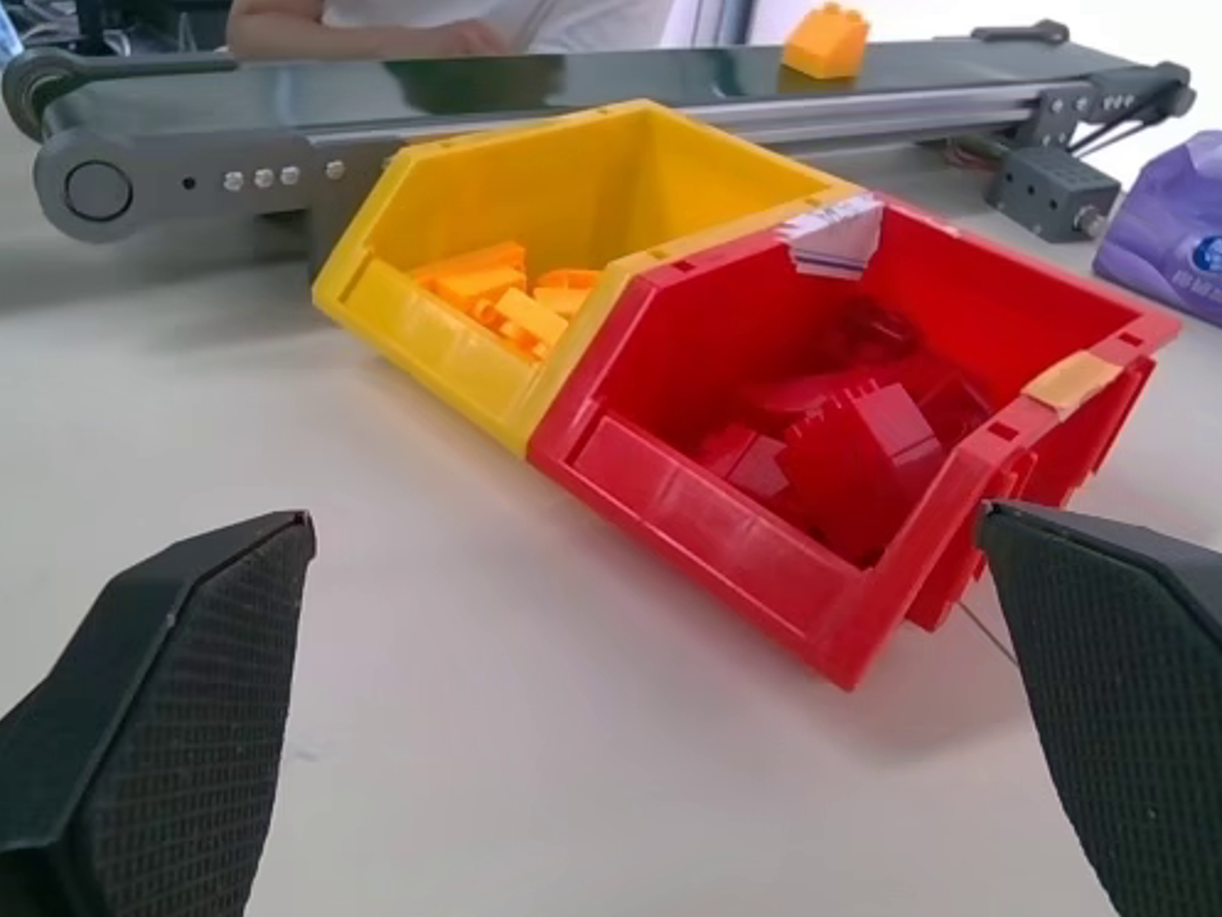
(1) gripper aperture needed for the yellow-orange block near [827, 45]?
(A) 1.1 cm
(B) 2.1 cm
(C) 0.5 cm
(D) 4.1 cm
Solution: (D)
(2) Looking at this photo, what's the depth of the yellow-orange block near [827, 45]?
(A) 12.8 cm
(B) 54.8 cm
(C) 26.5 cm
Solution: (B)
